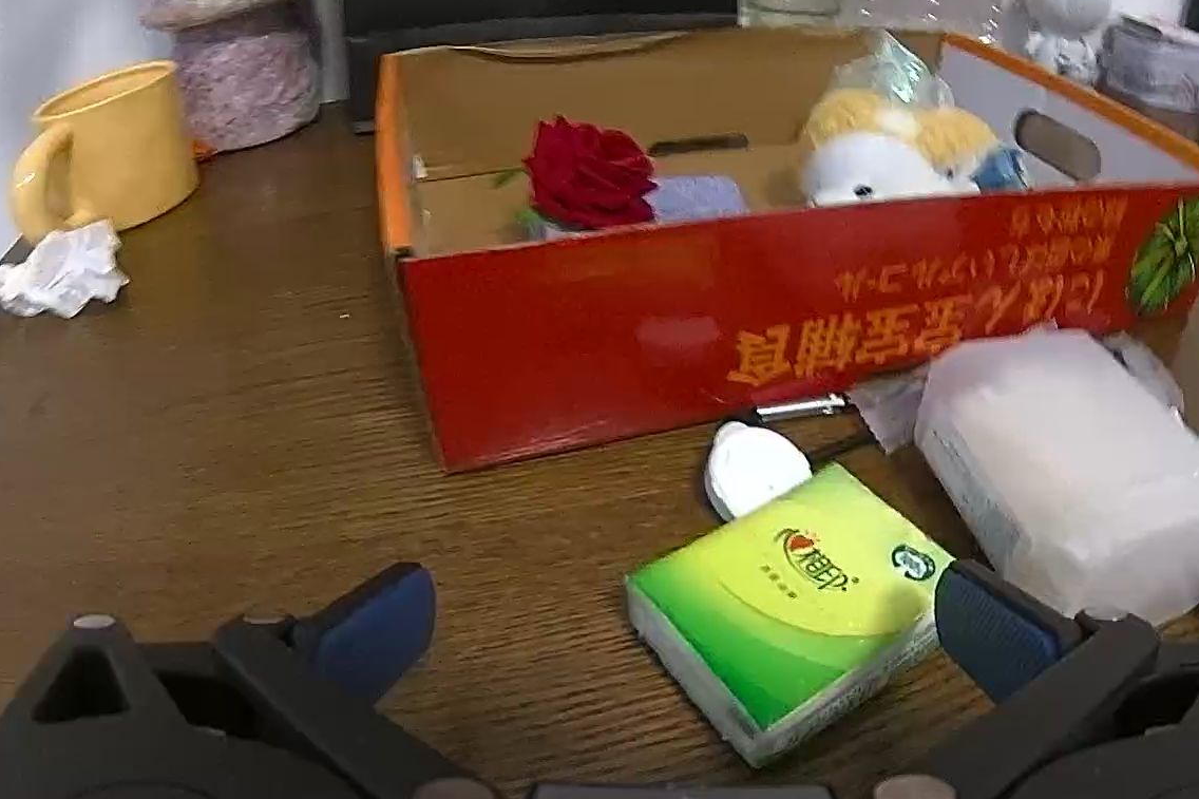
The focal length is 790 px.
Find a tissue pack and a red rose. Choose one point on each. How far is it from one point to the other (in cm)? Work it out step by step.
Tissue pack: pixel (786, 613), depth: about 16.0 cm
Red rose: pixel (593, 179), depth: about 28.3 cm
Offset in the image plane: about 13.4 cm
Depth offset = 28.3 - 16.0 = 12.3 cm
Straight-line distance = sqrt(offset in the image plane^2 + depth offset^2) = sqrt(13.4^2 + 12.3^2) = 18.2 cm
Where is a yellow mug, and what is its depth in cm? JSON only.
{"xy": [118, 127], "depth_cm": 32.4}
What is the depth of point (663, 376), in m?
0.221
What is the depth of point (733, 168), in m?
0.411
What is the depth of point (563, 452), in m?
0.228
